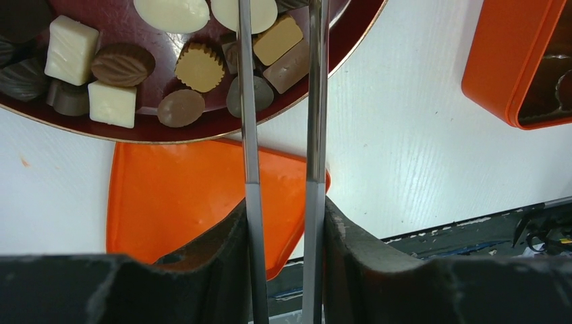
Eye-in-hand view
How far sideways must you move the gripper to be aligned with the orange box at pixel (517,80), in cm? 15.7 centimeters right
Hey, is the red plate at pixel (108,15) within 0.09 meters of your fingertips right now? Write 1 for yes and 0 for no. 0
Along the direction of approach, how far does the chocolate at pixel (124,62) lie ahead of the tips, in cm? about 8.2 centimeters
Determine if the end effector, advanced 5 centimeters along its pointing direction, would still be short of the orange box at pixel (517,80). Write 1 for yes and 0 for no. 1
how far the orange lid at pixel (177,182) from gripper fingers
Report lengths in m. about 0.145 meters
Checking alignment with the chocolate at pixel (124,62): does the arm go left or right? left
